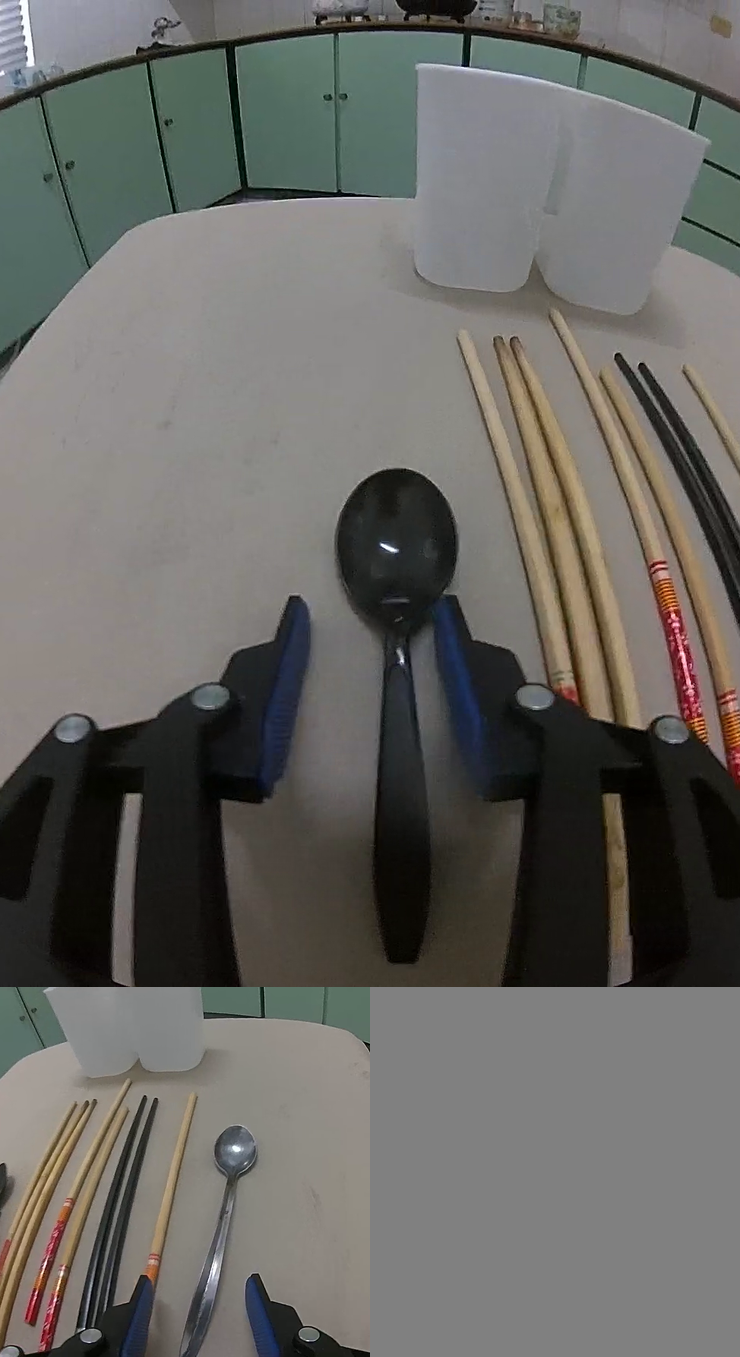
Comparing point <0, 1074> with point <356, 1055>, the object at greater depth is point <0, 1074>.
Relative to the camera, the container at <130, 1015> sits at a depth of 24 cm.
The distance from the camera to point <368, 1163> is 16 cm.
From where the picture was taken, point <331, 1229> is about 14 cm away.
Checking point <364, 1208> against point <207, 1070>, the farther from the camera turns out to be point <207, 1070>.
From where the picture was taken, point <273, 1335> is about 7 cm away.
